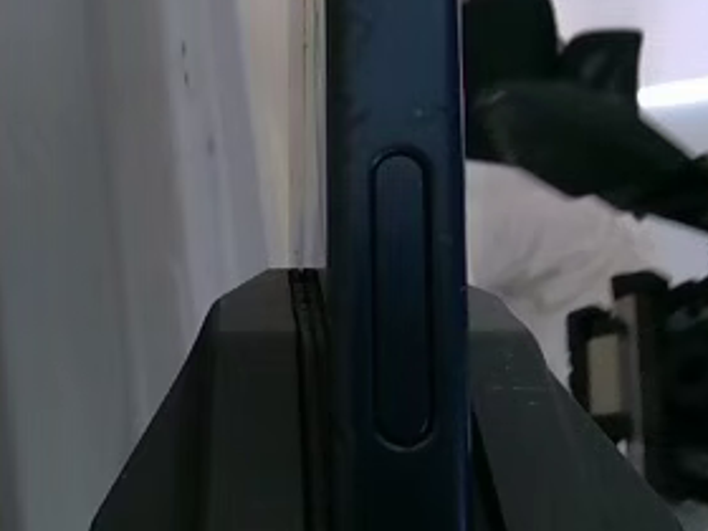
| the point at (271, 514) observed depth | 0.06 m |
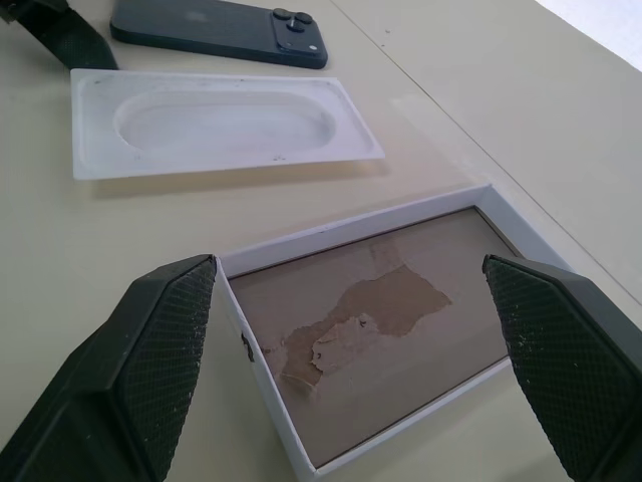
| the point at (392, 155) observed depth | 0.29 m |
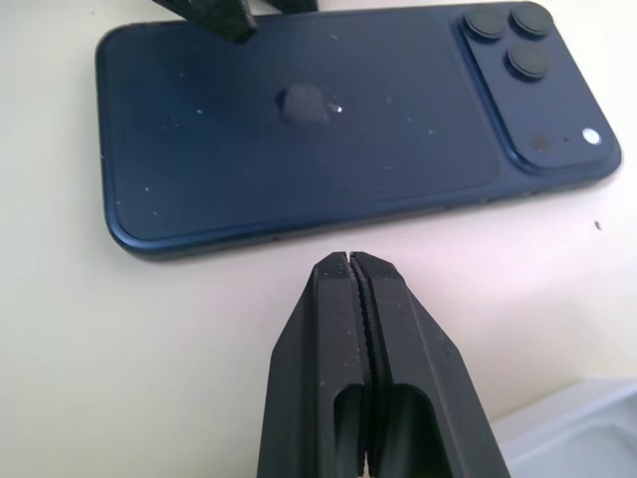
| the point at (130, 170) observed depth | 0.12 m |
